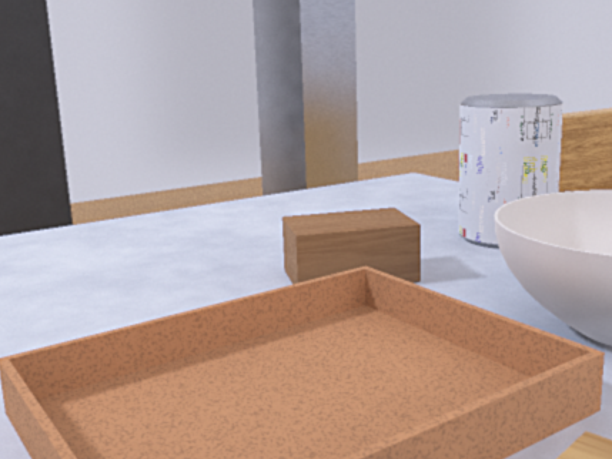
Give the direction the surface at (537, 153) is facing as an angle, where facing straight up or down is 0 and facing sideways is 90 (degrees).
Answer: 90 degrees
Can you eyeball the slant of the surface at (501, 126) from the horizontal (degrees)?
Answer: 90 degrees
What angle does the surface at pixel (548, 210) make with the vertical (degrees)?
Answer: 11 degrees
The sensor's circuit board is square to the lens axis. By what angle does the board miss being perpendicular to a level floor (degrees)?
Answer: 14 degrees
